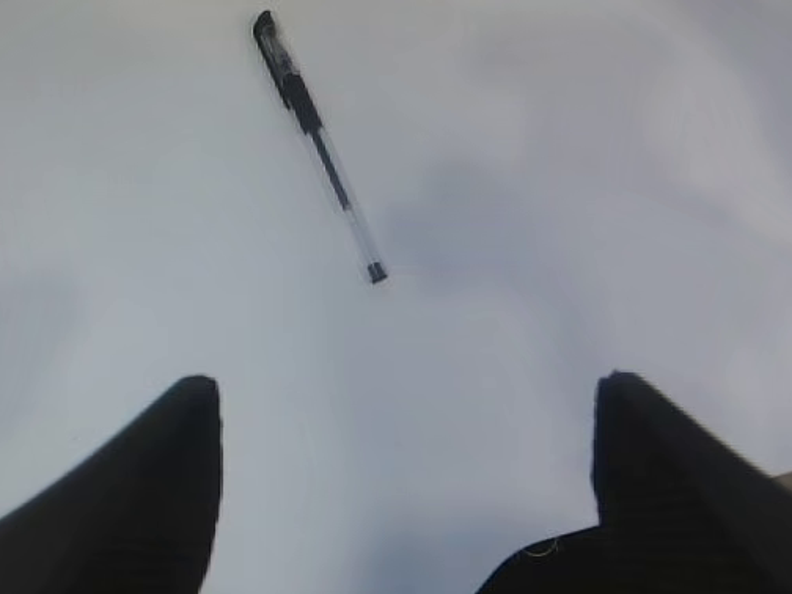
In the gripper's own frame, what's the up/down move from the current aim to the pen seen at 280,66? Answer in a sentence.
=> The TCP, moving up or down in the tool frame to center on the pen seen at 280,66, needs to go 0.8 centimeters up.
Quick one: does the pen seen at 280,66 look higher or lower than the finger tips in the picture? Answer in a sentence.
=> In the picture, the pen seen at 280,66 appears higher than the finger tips.
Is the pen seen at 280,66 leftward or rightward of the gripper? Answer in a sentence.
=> To bring the tool in line with the pen seen at 280,66, nudge it left.
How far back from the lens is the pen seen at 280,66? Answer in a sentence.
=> In camera coordinates, the pen seen at 280,66 has a depth of 39.1 centimeters.
